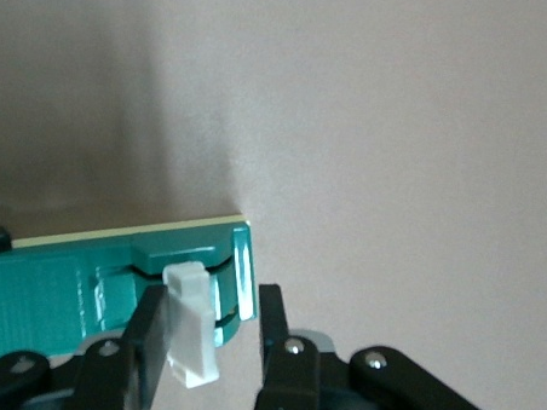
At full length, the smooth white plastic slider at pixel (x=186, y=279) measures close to 4.2 cm.
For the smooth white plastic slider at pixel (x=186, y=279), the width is 1.5 cm.
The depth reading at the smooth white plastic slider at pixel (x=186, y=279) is 16.1 cm.
